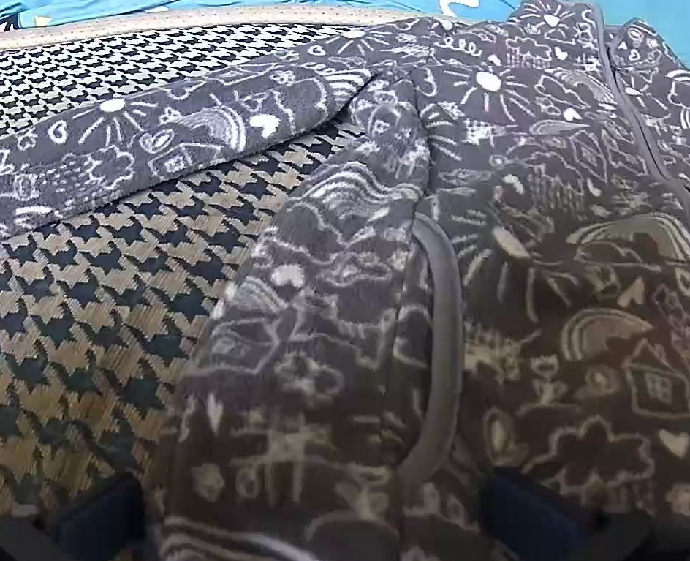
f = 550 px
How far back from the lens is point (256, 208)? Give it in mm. Maybe 258 millimetres.
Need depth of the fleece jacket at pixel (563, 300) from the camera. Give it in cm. Depth: 19.0 centimetres.
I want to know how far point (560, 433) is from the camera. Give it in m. That's 0.149 metres.
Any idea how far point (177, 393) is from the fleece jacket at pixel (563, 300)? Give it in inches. Approximately 5.4 inches.
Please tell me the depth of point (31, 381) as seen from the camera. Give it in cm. About 17.0 centimetres from the camera.
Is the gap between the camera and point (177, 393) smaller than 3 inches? No.
